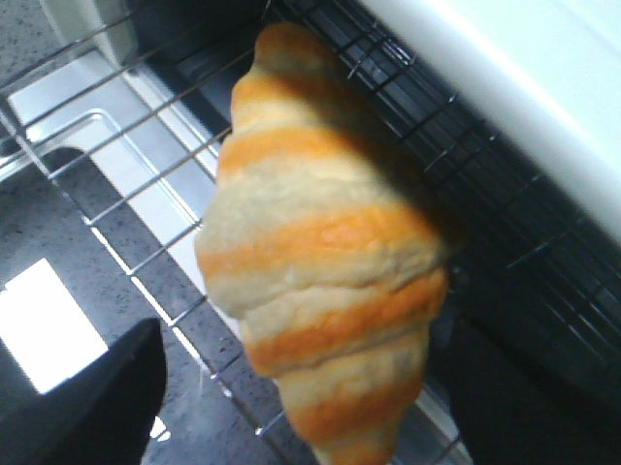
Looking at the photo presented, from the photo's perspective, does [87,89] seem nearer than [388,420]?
No

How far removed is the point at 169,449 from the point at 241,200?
0.440ft

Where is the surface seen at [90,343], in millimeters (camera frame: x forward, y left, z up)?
(220, 102, -56)

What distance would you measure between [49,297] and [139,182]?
6.9 cm

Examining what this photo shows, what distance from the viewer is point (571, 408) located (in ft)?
0.242

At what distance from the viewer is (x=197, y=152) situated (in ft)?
0.725

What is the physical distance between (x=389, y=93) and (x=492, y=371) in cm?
20.1

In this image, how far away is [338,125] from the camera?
0.146 meters

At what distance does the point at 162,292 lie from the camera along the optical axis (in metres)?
0.232

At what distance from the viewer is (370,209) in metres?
0.134

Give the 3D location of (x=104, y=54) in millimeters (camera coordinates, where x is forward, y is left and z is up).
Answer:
(229, 100, 80)

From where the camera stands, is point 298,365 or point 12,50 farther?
point 12,50

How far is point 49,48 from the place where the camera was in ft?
0.908

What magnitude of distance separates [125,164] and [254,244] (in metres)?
0.117

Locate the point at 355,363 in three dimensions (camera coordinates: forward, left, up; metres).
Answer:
(0.132, -0.011, -0.039)

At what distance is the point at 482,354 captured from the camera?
0.095 m

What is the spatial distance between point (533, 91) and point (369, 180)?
8.1 cm

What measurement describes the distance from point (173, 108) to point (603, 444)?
8.28 inches

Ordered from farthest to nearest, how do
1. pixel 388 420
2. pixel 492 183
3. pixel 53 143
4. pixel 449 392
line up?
pixel 492 183 > pixel 53 143 > pixel 388 420 > pixel 449 392

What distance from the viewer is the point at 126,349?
96 mm

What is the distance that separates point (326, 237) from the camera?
130 mm

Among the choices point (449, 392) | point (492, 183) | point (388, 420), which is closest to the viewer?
point (449, 392)

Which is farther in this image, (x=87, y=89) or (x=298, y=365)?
(x=87, y=89)
